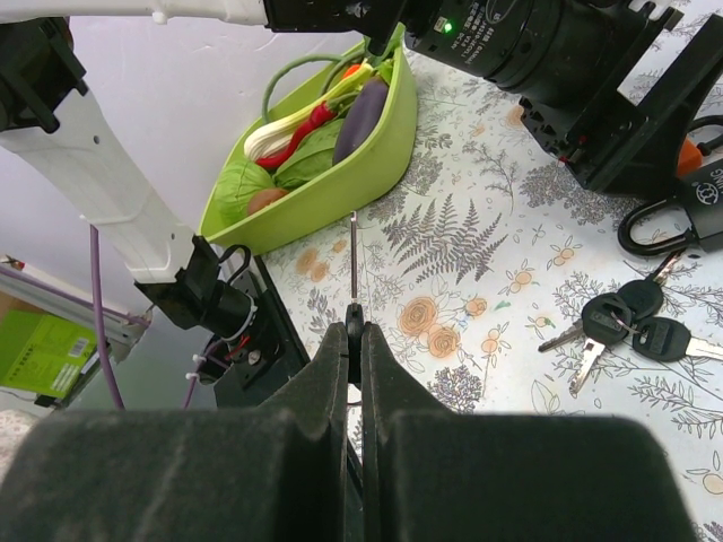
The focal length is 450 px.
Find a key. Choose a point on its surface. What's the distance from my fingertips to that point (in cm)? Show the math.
Where the fingertips would meet: pixel (357, 333), depth ~ 14.9 cm
Key: pixel (663, 339), depth ~ 25.7 cm
Forward = object depth - fingertip depth = 25.7 - 14.9 = 10.8 cm
Right of the fingertips ~ 17.8 cm
Down from the fingertips ~ 1.8 cm
Straight-line distance = sqrt(forward**2 + right**2 + down**2) = sqrt(10.8**2 + 17.8**2 + 1.8**2) = 20.9 cm
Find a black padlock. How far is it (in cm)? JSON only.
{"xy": [698, 194], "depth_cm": 26.9}
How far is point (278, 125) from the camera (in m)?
0.66
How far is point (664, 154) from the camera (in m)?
0.27
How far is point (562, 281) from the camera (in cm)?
32.6
